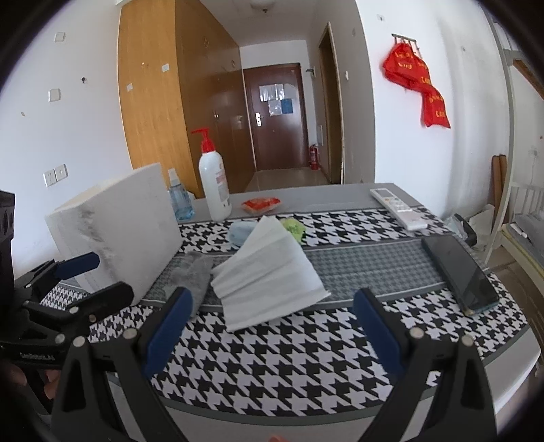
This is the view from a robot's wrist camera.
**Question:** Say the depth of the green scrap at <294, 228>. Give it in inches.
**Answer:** 10.1 in

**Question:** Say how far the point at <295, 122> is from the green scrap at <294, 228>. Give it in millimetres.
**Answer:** 3711 mm

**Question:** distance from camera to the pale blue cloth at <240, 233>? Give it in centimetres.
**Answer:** 32.9 cm

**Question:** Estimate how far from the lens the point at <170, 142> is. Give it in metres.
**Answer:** 1.303 m

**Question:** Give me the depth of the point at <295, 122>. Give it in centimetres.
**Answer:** 338.7 cm

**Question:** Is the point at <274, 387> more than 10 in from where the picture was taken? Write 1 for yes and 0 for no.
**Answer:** 0

